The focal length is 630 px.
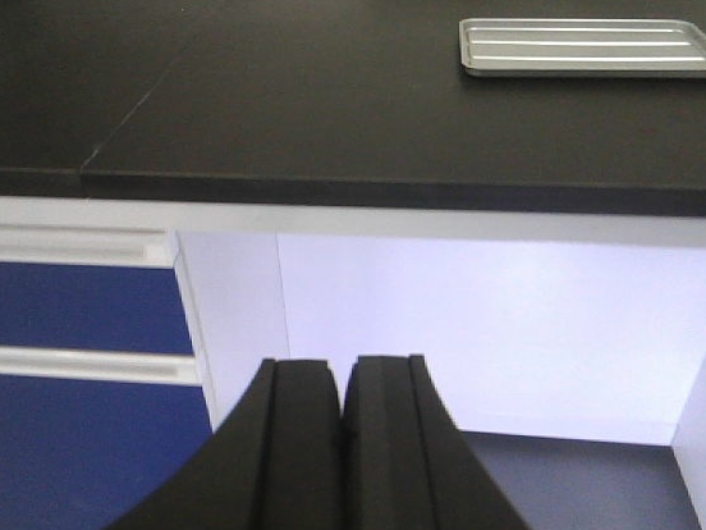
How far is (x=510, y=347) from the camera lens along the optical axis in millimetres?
1051

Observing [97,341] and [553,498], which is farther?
[553,498]

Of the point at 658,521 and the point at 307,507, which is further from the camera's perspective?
the point at 658,521

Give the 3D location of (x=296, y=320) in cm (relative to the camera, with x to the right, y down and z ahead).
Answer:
(-9.6, 9.5, 107.1)

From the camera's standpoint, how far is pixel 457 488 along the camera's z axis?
0.083 metres

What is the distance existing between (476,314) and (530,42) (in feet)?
1.584

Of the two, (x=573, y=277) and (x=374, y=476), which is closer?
(x=374, y=476)

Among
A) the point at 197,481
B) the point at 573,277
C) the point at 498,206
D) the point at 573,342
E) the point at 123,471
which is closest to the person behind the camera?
the point at 197,481

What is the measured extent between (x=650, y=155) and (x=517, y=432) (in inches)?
31.42

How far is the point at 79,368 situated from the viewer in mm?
630

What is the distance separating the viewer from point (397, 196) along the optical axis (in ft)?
1.495

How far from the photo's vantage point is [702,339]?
3.244 ft

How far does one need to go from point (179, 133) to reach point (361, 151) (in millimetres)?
154

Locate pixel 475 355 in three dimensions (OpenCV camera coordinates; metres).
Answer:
(0.206, 0.152, 1.071)

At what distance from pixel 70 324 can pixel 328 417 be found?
0.562 m

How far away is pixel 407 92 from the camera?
566 millimetres

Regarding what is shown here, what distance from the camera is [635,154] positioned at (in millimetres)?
467

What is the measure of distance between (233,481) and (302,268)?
0.923 meters

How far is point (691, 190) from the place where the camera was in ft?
1.420

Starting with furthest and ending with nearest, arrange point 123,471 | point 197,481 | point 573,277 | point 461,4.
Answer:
1. point 573,277
2. point 461,4
3. point 123,471
4. point 197,481

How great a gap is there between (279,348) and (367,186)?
0.596m

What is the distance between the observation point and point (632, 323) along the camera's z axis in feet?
3.232

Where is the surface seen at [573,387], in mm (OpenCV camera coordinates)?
(372, 205, 1082)
